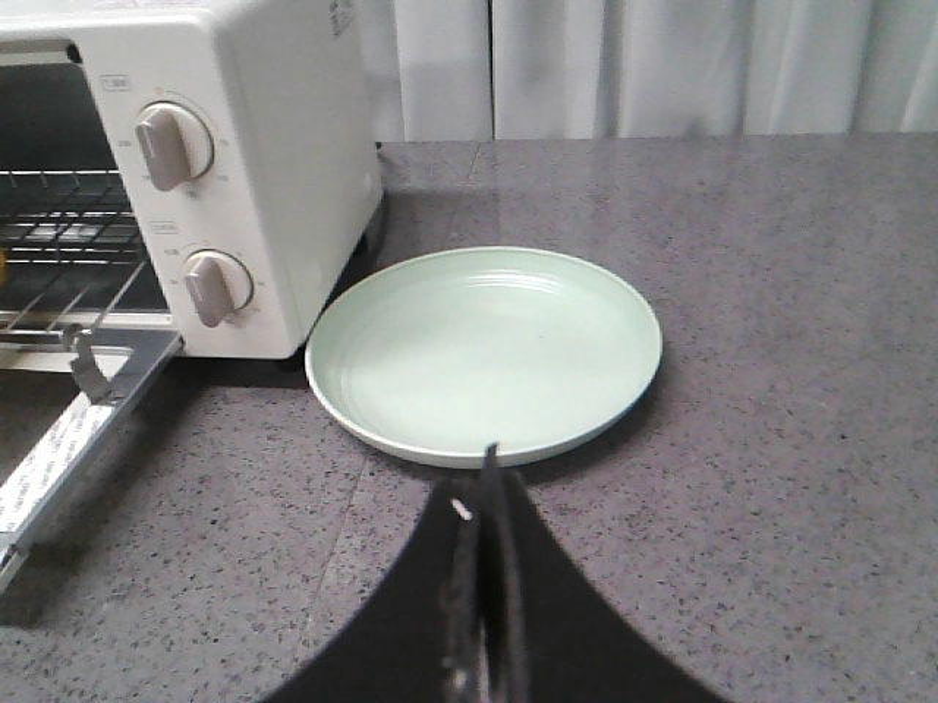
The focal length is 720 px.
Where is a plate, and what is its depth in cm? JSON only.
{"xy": [460, 350], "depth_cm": 43.0}
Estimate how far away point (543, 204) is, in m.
0.594
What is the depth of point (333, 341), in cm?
41.8
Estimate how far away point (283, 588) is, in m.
0.309
